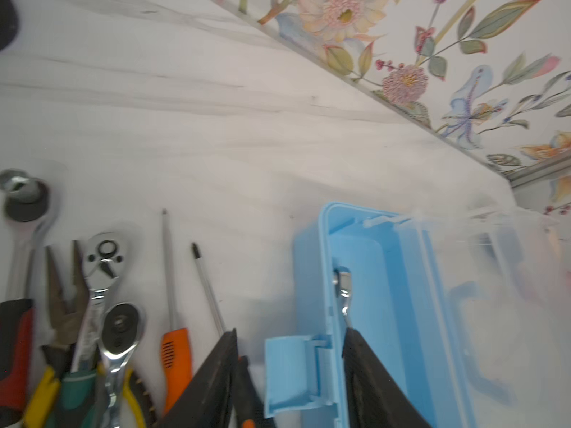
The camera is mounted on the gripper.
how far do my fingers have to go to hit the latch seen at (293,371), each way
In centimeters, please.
0.3 right, then 10.8 down, then 5.7 forward

